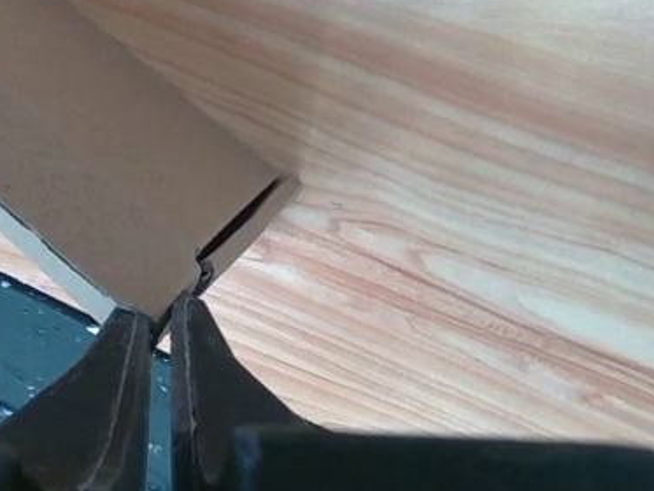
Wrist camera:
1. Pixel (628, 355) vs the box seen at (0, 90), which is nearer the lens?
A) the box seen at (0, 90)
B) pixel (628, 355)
A
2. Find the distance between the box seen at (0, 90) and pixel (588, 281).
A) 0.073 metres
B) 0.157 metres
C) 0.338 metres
B
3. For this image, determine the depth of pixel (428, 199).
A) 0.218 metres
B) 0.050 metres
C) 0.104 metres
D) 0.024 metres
A
